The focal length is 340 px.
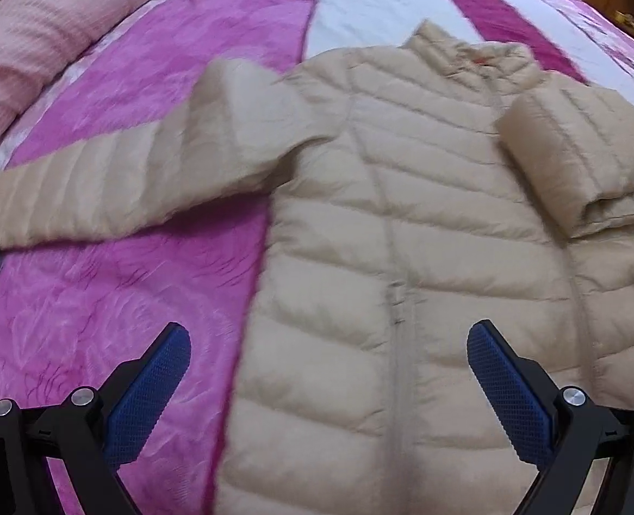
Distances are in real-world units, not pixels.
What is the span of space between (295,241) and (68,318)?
0.600 feet

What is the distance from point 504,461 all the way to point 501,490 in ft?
0.055

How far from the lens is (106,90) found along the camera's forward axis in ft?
1.234

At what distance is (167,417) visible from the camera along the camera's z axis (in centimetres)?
16.5

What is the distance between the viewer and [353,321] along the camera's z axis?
185 mm

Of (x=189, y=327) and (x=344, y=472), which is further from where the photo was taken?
(x=189, y=327)

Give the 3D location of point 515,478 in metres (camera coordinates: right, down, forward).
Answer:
(0.101, 0.117, 0.124)

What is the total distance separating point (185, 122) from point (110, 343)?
19.5 centimetres

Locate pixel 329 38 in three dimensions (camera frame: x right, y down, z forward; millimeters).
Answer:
(16, -304, 399)

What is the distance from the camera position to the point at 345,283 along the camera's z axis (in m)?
0.198

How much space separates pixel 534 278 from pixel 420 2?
1.973 ft

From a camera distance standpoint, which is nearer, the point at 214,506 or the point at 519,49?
the point at 214,506

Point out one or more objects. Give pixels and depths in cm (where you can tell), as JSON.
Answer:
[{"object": "pink checked duvet roll", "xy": [4, 57]}, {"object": "beige quilted puffer jacket", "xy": [411, 225], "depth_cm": 21.8}]

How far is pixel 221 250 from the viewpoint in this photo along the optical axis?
0.231 m

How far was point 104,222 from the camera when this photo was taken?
24.0 centimetres

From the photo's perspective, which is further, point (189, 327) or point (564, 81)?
point (564, 81)

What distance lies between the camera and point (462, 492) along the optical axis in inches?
4.95

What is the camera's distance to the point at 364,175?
239 millimetres
